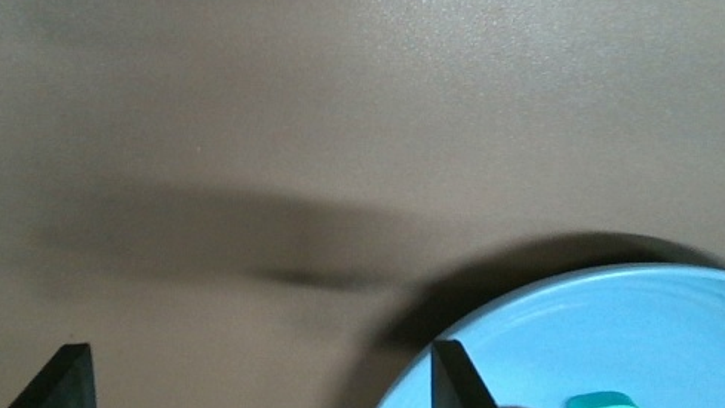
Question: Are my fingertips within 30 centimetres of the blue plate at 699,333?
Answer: Yes.

